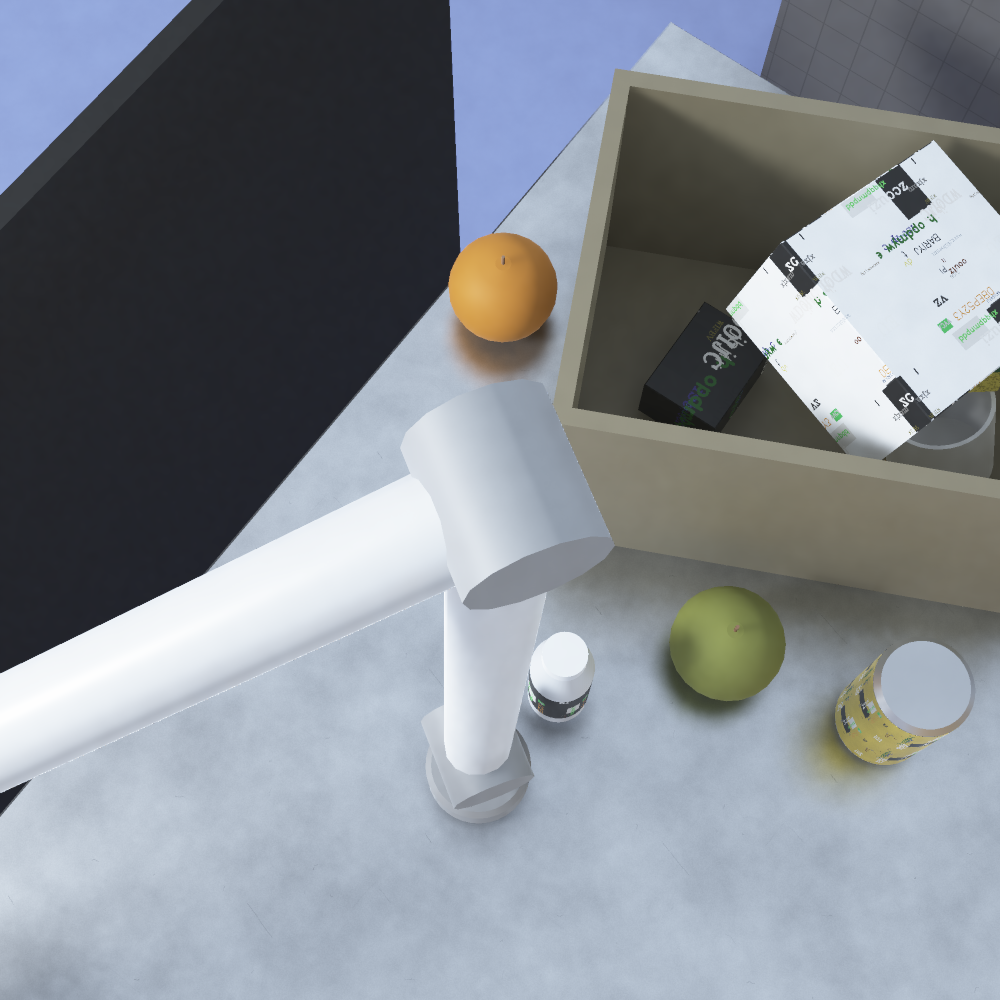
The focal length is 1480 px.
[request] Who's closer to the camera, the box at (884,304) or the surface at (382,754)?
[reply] box at (884,304)
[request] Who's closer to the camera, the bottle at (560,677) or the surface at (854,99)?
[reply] bottle at (560,677)
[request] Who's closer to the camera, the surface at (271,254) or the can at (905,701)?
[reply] can at (905,701)
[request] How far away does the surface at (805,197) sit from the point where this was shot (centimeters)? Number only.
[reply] 107.4
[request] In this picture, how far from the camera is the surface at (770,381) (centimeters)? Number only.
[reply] 115.3
